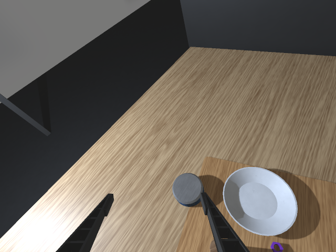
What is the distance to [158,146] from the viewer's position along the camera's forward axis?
24.73 inches

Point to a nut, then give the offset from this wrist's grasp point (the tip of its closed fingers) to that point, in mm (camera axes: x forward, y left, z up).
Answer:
[278,245], offset (199, -243, -184)

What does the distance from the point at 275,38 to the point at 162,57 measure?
2131 millimetres

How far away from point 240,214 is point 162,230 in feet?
0.663

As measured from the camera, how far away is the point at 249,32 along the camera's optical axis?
78.6 cm

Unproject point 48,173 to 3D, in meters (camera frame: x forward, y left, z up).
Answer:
(1.767, 1.228, -0.496)

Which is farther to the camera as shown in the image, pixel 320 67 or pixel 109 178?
pixel 320 67

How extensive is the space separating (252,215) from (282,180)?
4.38 inches

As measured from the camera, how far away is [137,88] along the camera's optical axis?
2.319 meters

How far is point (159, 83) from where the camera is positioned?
88.4 centimetres

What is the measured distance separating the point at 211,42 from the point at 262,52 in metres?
0.268

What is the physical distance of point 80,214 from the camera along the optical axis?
0.545m

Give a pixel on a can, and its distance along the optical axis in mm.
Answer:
[188, 189], 460 mm

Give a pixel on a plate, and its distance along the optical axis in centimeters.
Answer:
(260, 201), 42.4 centimeters

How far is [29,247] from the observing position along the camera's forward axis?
1.710 feet

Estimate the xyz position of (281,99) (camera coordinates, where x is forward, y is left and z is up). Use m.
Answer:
(0.610, -0.403, 0.096)

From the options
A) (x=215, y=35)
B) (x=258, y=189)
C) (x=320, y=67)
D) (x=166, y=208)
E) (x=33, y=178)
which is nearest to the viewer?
(x=258, y=189)

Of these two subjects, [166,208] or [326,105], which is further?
[326,105]

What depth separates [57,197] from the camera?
60.9 centimetres

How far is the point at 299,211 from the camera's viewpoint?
39.3cm
